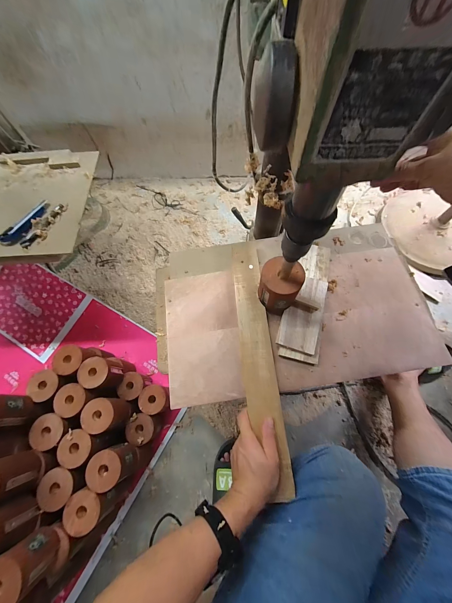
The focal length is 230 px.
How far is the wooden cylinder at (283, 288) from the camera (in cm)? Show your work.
Endpoints: (280, 256), (280, 315)
Real span ~ 11.7 cm
Span in pixels = 315 - 256 = 59 px
Distance = focal length * real span / span in pixels = 230 * 11.7 / 59 = 45.6 cm
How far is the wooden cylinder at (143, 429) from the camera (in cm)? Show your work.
Endpoints: (125, 428), (161, 428)
Real span ~ 10.8 cm
Span in pixels = 161 - 125 = 36 px
Distance = focal length * real span / span in pixels = 230 * 10.8 / 36 = 69.0 cm
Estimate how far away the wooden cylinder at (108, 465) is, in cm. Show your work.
Endpoints: (87, 485), (138, 448)
Real span ~ 15.5 cm
Span in pixels = sqrt((138 - 87)**2 + (485 - 448)**2) = 63 px
Distance = focal length * real span / span in pixels = 230 * 15.5 / 63 = 56.6 cm
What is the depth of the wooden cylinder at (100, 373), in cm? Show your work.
Endpoints: (76, 373), (124, 373)
Real span ~ 13.2 cm
Span in pixels = 124 - 76 = 48 px
Distance = focal length * real span / span in pixels = 230 * 13.2 / 48 = 63.2 cm
